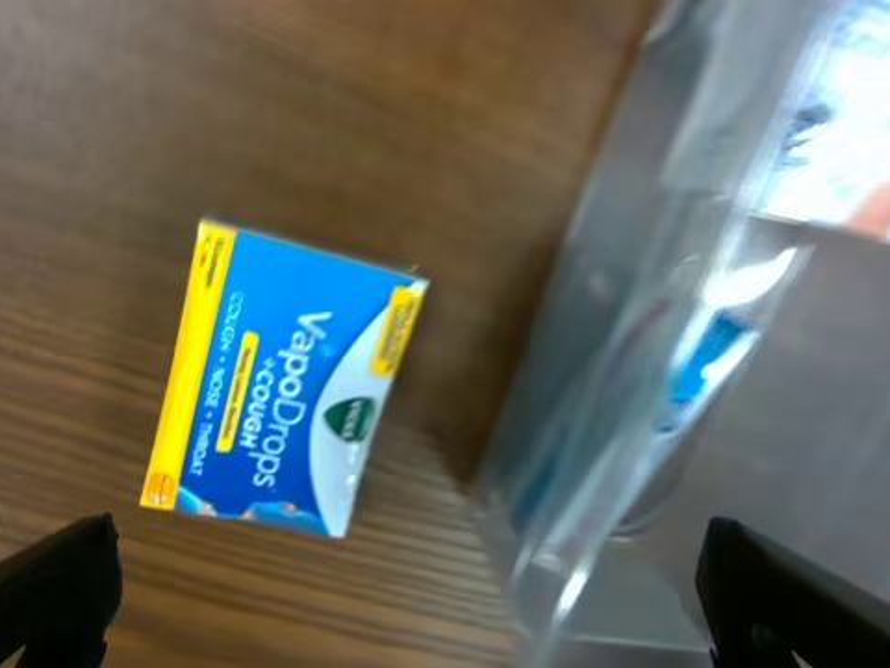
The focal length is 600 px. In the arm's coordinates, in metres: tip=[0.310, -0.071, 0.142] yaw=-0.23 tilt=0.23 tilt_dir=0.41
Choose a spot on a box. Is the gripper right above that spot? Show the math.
Box: pixel (297, 316)
Spot straight below the gripper: (344, 320)
Gap right in the image ≈ -0.016 m
Gap up in the image ≈ 0.002 m
Image right, in the arm's axes = (cos(yaw), sin(yaw)) = (cos(-0.23), sin(-0.23)) = (0.974, -0.228)
Image up, in the arm's axes = (-sin(yaw), cos(yaw)) = (0.228, 0.974)
Move = gap right * image right + gap up * image up = -0.016 * (0.974, -0.228) + 0.002 * (0.228, 0.974) = (-0.015, 0.006) m
New position = tip + move = (0.310, -0.071) + (-0.015, 0.006) = (0.295, -0.065) m
Length of the move = sqrt((-0.015)^2 + 0.006^2) = 0.016 m
Lined up (within 0.02 m)? 0.016 < 0.02, so yes
